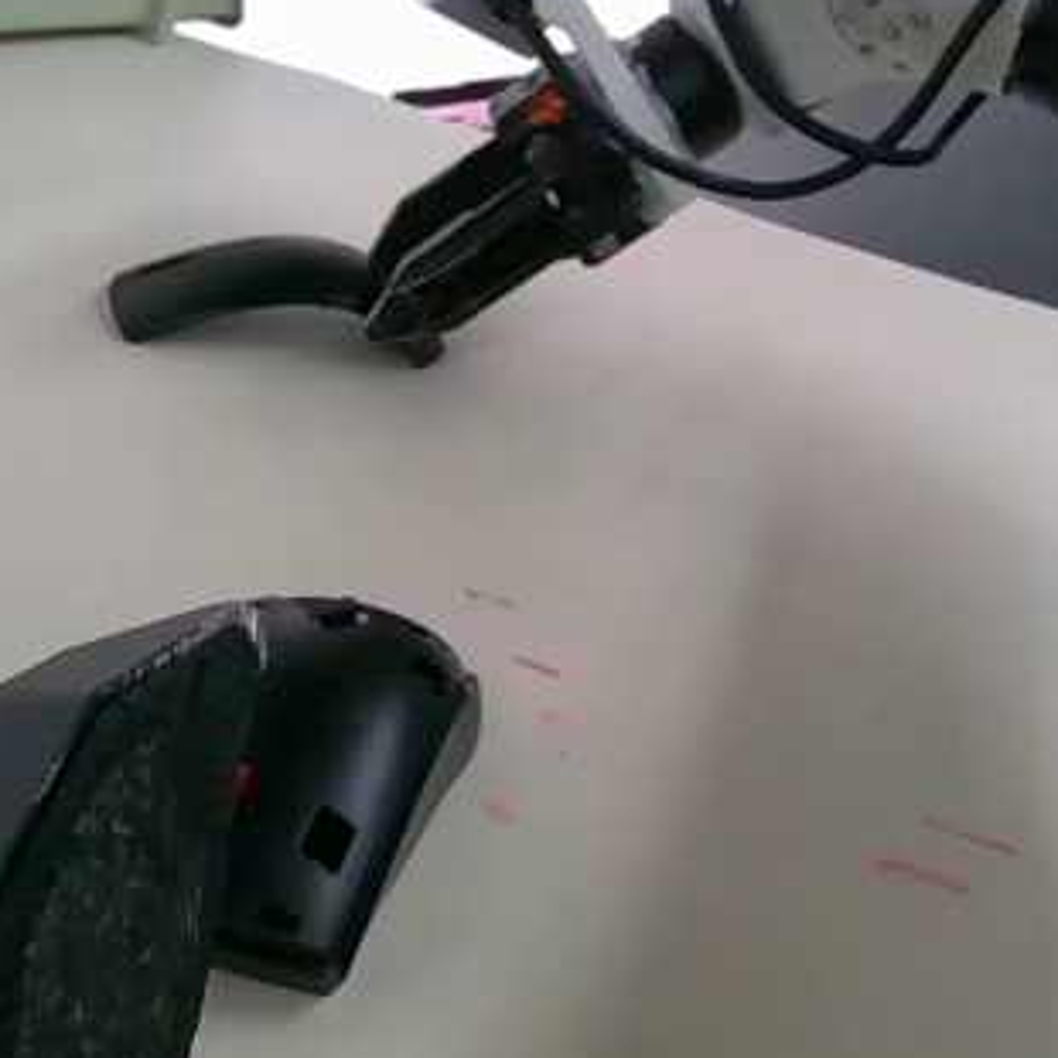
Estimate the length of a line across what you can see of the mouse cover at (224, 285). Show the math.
Actual size ≈ 8.3 cm
Edge pixels: (107, 303), (367, 265)
Size in the image = √((367 - 107)² + (303 - 265)²) = 263 px
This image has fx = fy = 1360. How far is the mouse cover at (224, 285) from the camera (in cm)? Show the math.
Distance from the camera = focal length · actual size / size in the image = 1360 · 8.3 / 263 = 42.9 cm
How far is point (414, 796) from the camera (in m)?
0.243
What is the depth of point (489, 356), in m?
0.471
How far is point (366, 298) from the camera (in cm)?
44.3
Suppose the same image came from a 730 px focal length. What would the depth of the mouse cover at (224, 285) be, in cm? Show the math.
Distance from the camera = focal length · actual size / size in the image = 730 · 8.3 / 263 = 23.0 cm
